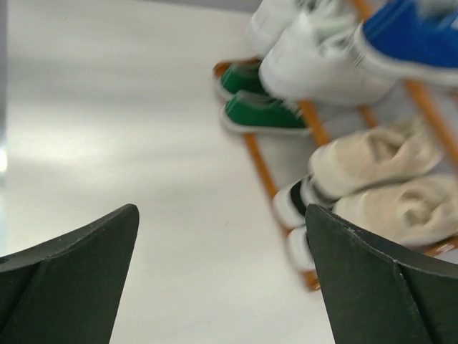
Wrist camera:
**If air were blown at the beige shoe at (413,213) from the outside inward toward the photo's middle, which way would the beige shoe at (413,213) be pushed, left or right?**
left

**If this photo were rotated 90 degrees clockwise, would the green shoe at (250,112) be below or above the beige shoe at (413,213)?**
above

**Where, right or left, would the blue shoe at (408,41) be in a top-bottom flipped copy of the picture?**
right

**If the blue shoe at (408,41) stays put and the green shoe at (250,112) is nudged sideways toward it, is the green shoe at (250,112) nudged right or left?**
right

